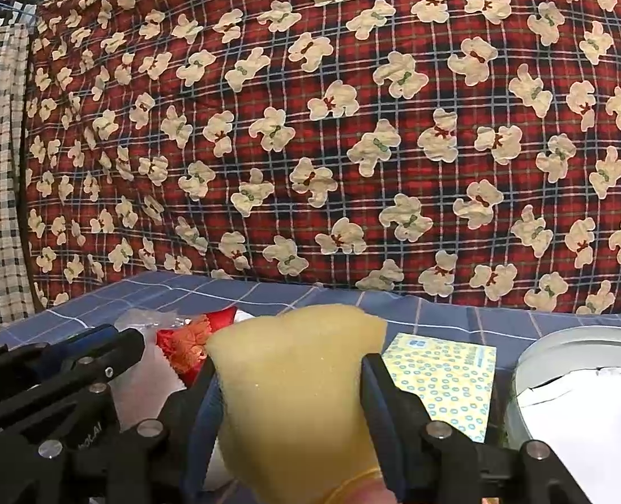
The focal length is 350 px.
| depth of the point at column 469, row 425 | 0.167 metres. |
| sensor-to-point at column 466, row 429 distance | 0.164 metres. |
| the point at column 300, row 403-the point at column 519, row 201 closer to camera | The point at column 300, row 403. |
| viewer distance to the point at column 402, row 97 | 0.443 metres. |
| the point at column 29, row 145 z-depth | 0.726 metres. |
